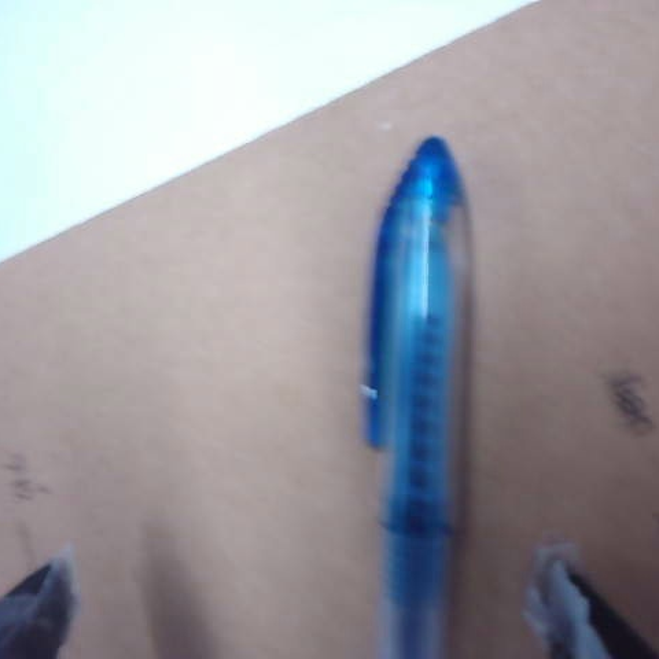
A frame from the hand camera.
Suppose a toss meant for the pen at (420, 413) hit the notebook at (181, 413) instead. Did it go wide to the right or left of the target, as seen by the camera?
Left
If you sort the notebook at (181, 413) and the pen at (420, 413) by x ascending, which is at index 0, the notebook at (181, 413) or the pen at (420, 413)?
The notebook
